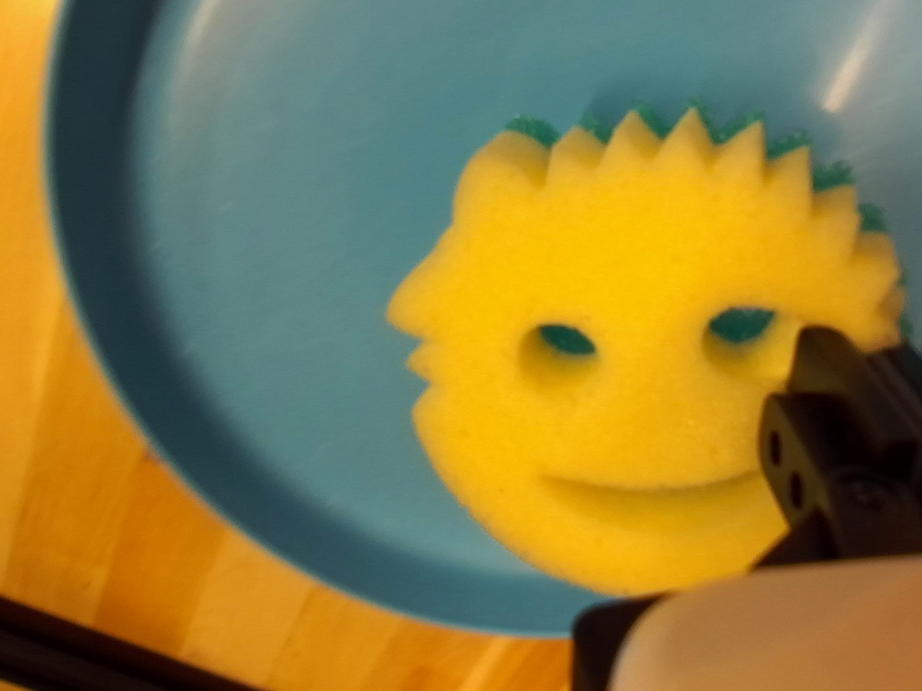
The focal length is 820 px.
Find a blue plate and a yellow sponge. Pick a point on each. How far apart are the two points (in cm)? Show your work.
Blue plate: at (274, 116), depth ≈ 21.0 cm
Yellow sponge: at (608, 301), depth ≈ 15.1 cm
Gap across the image ≈ 9.6 cm
Depth gap = 21.0 - 15.1 = 5.9 cm
Total distance = √(gap across the image² + depth gap²) = √(9.6² + 5.9²) = 11.3 cm
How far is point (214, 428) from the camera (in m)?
0.258
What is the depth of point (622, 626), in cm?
9.5
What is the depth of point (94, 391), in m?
0.262
